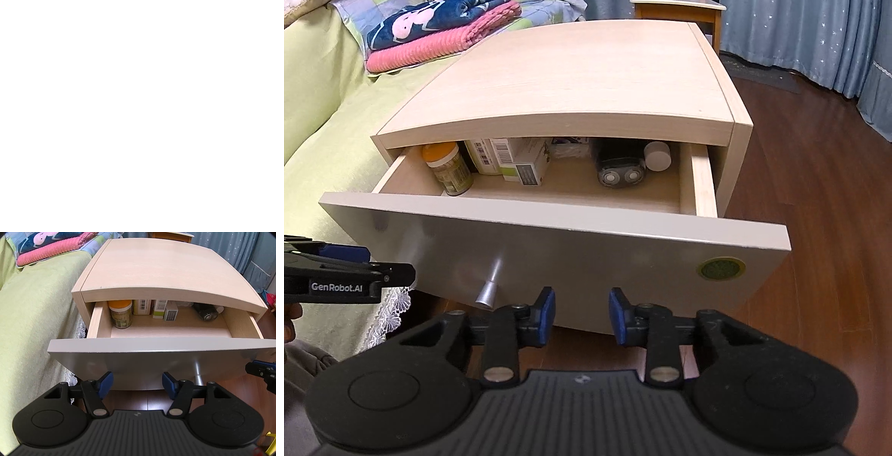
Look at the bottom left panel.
Not the pixel distance, the real one: how far is the green-covered bed located at (34, 314) from the orange-capped jar located at (121, 313) in cm?
Straight-line distance, the green-covered bed located at (34, 314) to the orange-capped jar located at (121, 313): 23.1 centimetres.
At what distance from the camera does the drawer located at (155, 351) appear in cm?
Relative to the camera, the drawer located at (155, 351) sits at a depth of 10.9 centimetres.
Checking: how far is the spot at pixel (103, 366) from the drawer located at (155, 351) in cm?
A straight line from the spot at pixel (103, 366) to the drawer located at (155, 351) would be 6.0 centimetres long.
